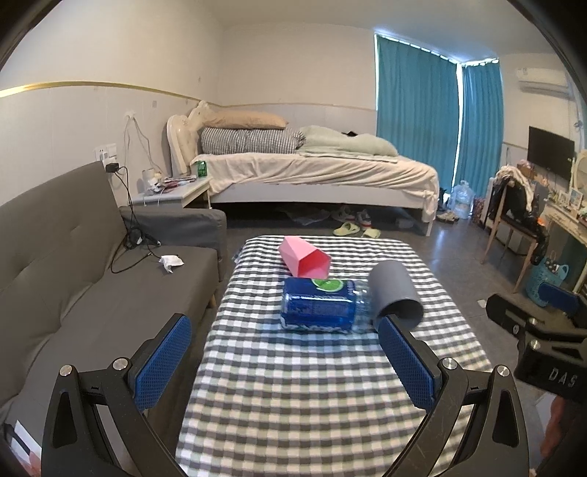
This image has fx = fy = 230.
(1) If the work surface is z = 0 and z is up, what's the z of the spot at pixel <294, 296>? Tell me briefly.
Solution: Its height is 2.4 in.
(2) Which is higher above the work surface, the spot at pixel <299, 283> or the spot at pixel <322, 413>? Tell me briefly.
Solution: The spot at pixel <299, 283> is higher.
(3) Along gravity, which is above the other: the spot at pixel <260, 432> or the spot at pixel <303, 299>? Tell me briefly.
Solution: The spot at pixel <303, 299> is higher.
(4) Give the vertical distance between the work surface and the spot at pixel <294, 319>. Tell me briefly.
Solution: Its height is 1.4 in.
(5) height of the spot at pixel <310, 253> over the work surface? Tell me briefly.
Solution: Its height is 2.4 in.
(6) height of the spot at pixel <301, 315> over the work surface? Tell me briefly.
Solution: It's 1.7 in up.
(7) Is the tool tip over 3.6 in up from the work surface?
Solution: Yes
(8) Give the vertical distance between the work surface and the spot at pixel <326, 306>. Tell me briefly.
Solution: It's 2.1 in up.
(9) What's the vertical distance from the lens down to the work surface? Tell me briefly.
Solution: The camera is at 9.3 in.
